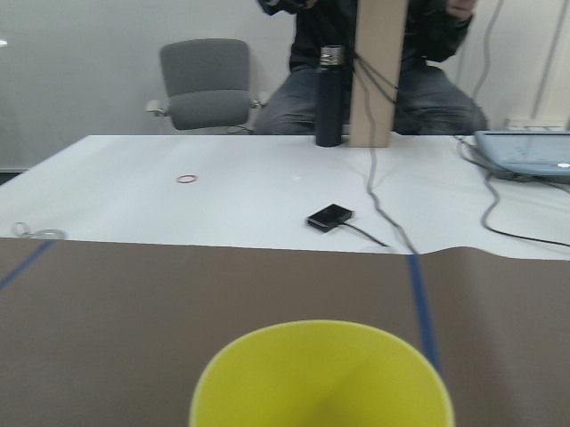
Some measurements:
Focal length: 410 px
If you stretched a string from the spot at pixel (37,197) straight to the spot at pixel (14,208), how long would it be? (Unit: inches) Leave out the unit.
2
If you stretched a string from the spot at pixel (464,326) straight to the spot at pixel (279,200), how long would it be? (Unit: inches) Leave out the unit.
18
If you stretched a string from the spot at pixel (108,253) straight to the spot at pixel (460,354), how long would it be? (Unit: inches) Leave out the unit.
14
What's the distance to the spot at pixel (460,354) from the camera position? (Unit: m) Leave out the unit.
0.31
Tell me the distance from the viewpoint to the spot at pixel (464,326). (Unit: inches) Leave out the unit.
13
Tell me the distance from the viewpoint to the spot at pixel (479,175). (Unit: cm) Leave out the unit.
81
